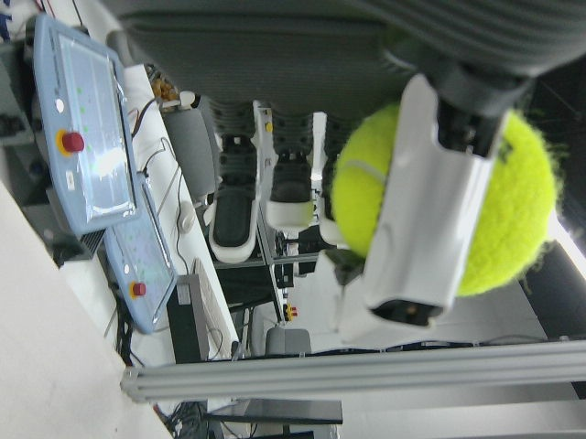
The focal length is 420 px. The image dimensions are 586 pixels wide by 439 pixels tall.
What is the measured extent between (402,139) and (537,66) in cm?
2.5

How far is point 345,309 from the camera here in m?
0.103

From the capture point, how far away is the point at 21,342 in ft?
1.571

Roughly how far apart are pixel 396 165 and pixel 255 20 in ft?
0.130

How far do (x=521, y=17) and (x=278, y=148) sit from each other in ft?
0.444

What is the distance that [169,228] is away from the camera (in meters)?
1.076

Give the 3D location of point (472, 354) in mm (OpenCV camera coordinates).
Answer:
(257, 197, 609)

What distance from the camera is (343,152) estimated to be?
0.111 m

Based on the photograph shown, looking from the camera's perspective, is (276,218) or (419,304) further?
(276,218)

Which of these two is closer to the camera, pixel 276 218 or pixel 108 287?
pixel 276 218

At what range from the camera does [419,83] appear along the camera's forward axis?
0.260 feet

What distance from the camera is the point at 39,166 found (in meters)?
0.533

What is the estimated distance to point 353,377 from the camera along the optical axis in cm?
62.3

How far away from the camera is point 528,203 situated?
0.097 metres

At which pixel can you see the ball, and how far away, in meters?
(517, 215), 0.098 meters

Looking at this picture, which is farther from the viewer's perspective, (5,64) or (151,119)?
(151,119)

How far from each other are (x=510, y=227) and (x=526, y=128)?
0.024m

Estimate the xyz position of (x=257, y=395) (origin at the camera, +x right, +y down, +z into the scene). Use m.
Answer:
(-0.056, 0.274, 0.652)
